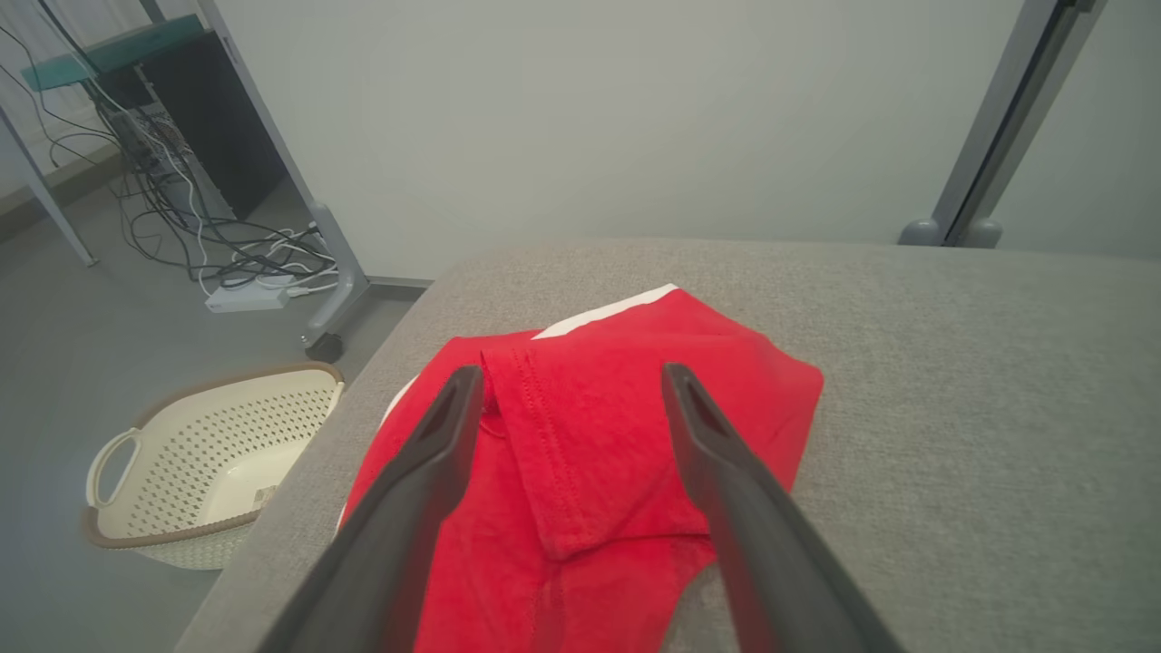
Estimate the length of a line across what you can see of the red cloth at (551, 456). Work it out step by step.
Actual size ≈ 14.4 cm
Edge pixels: (432, 359), (695, 574)
Size in pixels = √((695 − 432)² + (574 − 359)²) = 340 px
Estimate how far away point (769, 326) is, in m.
0.267
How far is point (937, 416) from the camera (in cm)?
20.5
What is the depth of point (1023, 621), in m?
0.144
